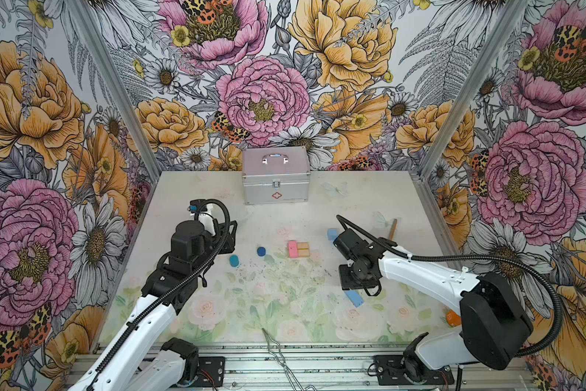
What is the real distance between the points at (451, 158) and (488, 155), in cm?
19.2
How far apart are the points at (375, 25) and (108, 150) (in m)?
0.93
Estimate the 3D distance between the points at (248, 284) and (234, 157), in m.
0.55
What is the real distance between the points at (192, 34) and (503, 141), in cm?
99.0
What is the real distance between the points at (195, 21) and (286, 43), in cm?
27.3
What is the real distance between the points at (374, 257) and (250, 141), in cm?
72.1
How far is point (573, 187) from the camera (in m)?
0.65
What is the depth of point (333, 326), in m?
0.83
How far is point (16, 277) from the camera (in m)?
0.59
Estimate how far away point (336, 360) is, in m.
0.79
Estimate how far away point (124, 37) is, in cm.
83.9
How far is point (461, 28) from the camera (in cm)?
84.0
